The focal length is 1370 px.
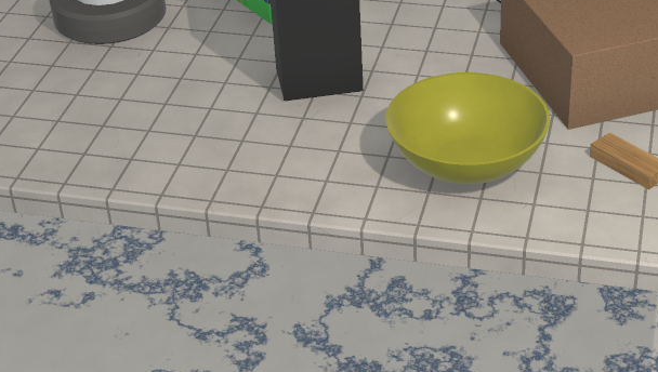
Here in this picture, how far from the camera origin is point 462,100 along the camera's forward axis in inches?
50.49

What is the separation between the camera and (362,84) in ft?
4.412

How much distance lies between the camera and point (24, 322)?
207.3cm

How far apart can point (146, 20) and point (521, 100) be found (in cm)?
42.8

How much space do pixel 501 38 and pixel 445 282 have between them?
0.757 meters

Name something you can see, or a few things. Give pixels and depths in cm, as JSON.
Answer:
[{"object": "bowl", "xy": [468, 125], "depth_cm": 128.0}, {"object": "box", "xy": [621, 35], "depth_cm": 125.6}, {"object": "block", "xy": [629, 160], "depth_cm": 121.3}]

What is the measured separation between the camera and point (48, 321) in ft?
6.800

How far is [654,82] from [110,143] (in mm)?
517

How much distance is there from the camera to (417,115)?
4.163 ft

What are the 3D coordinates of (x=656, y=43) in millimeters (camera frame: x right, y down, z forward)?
(302, -131, 1252)

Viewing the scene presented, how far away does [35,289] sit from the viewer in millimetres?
2134

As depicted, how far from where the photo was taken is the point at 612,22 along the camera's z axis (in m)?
1.276

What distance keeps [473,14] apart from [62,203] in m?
0.493

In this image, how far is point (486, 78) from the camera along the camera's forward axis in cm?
127.4

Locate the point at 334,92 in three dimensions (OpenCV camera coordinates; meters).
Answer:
(0.006, -0.092, 1.345)
